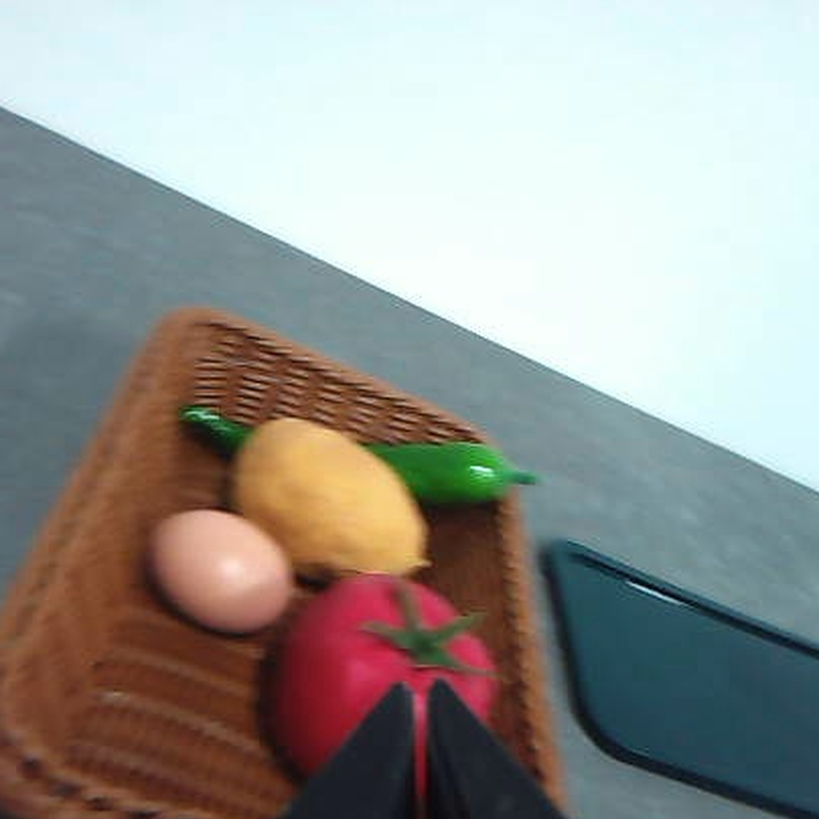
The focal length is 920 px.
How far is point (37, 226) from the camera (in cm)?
57.2
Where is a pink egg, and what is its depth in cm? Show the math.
Pixel: (217, 566)
Opposite edges: (170, 518), (272, 620)
Size in the image = √((272 − 170)² + (620 − 518)²) = 144 px
Physical size ≈ 5.7 cm
Depth = focal length × physical size ÷ size in the image = 920 × 5.7 ÷ 144 = 36.4 cm
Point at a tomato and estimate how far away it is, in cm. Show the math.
Pixel: (371, 633)
Opposite edges: (278, 663), (494, 697)
Size in the image = √((494 − 278)² + (697 − 663)²) = 219 px
Physical size ≈ 7.9 cm
Depth = focal length × physical size ÷ size in the image = 920 × 7.9 ÷ 219 = 33.2 cm
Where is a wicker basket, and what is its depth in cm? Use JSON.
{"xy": [110, 720], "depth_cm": 32.2}
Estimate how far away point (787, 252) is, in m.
0.78
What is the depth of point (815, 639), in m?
0.68
